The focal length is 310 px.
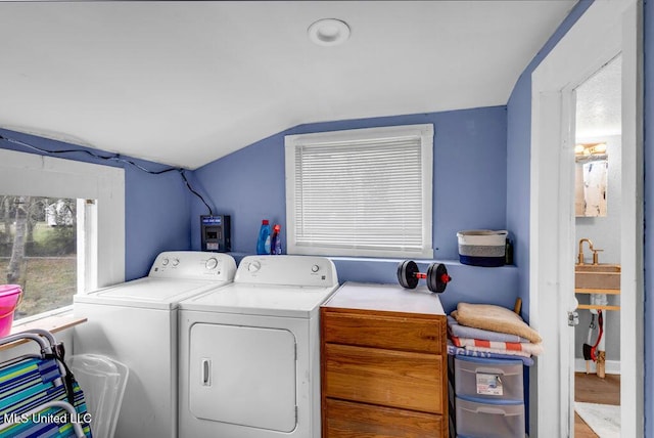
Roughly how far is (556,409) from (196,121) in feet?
8.64

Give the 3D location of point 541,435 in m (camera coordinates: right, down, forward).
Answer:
(1.15, 1.16, 1.66)

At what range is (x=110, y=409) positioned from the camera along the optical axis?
5.45 feet

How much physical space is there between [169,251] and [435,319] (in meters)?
2.13

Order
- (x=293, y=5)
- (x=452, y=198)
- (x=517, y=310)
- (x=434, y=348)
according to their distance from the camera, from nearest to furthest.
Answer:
(x=293, y=5)
(x=434, y=348)
(x=517, y=310)
(x=452, y=198)

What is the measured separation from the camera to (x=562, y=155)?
154cm

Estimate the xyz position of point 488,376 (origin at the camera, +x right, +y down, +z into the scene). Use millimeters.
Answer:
(866, 839, 1658)

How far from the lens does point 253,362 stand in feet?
5.28

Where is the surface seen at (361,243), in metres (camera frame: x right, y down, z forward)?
(0.27, 0.19, 2.46)

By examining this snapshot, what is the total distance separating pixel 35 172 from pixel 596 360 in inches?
166

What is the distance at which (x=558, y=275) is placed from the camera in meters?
1.58

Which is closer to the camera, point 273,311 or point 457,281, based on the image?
point 273,311

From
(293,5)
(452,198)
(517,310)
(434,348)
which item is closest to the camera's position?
(293,5)

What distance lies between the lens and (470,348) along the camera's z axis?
5.51 ft

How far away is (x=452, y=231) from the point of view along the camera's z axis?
7.42 ft

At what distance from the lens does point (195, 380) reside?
5.55 feet

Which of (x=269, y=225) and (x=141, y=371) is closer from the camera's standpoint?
(x=141, y=371)

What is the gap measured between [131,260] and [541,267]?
2616 mm

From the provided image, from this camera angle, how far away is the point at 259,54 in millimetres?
1489

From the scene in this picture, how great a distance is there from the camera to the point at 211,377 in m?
1.67

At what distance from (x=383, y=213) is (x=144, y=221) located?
183 cm

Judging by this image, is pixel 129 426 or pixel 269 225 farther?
pixel 269 225

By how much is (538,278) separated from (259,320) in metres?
1.47
